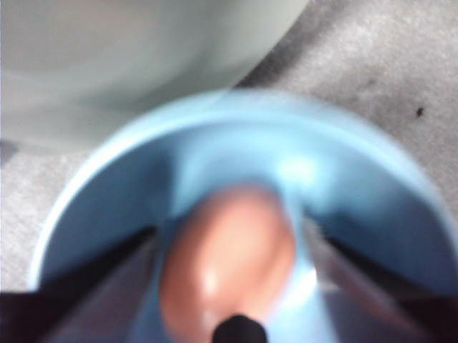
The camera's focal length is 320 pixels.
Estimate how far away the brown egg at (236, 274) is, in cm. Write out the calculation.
Actual span ≈ 4.1 cm
Edge pixels: (176, 240), (277, 297)
Apparent span = √((277 - 176)² + (297 - 240)²) = 116 px
Distance = focal length · actual span / apparent span = 320 · 4.1 / 116 = 11.3 cm
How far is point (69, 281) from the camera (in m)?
0.08
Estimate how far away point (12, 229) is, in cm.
16.6
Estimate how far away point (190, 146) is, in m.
0.12
